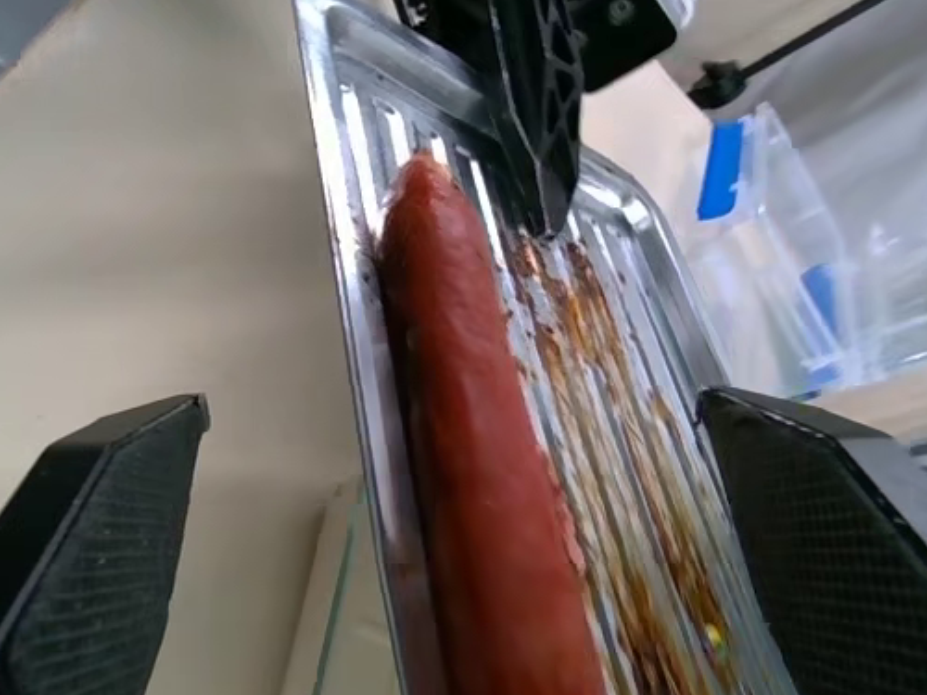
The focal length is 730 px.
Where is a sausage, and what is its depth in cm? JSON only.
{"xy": [473, 525], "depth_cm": 9.4}
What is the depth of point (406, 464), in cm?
10.5
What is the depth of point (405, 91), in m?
0.168
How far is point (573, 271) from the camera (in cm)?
19.3
